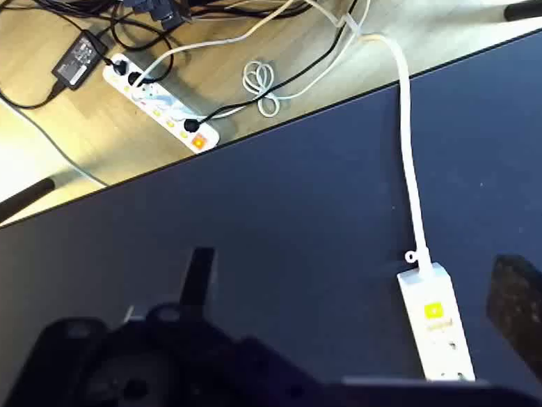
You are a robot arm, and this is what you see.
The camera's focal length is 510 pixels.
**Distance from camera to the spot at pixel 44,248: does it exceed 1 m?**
no

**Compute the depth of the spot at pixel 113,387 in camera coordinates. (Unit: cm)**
10.8 cm

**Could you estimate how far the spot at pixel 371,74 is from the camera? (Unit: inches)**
53.7 in

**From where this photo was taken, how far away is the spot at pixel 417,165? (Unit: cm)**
56.2 cm

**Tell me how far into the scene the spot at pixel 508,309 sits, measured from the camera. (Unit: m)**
0.150 m

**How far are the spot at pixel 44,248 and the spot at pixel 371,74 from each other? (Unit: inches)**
40.2 in

